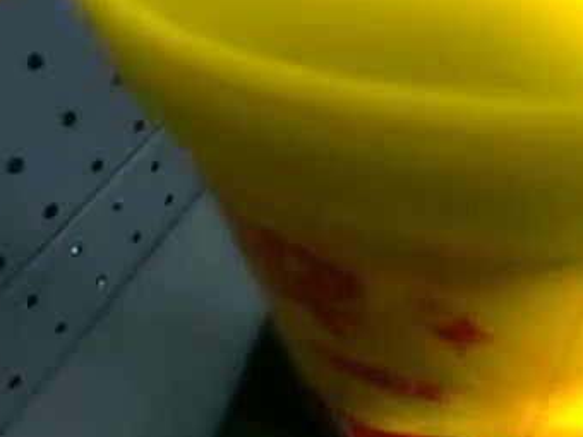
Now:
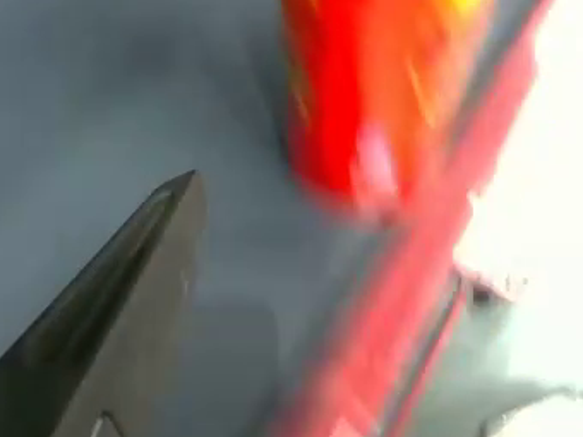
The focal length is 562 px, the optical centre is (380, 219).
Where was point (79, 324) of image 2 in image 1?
on the gripper
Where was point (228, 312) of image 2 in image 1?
out of view
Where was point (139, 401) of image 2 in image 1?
on the gripper
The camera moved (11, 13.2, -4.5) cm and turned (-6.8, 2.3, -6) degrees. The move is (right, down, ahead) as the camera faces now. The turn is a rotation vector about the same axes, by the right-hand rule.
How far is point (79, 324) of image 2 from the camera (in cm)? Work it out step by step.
In image 1: it moves with the camera, so can't triangulate
Estimated depth ≈ 8.3 cm
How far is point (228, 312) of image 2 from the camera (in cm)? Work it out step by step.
In image 1: out of view, so can't triangulate
Estimated depth ≈ 20.1 cm
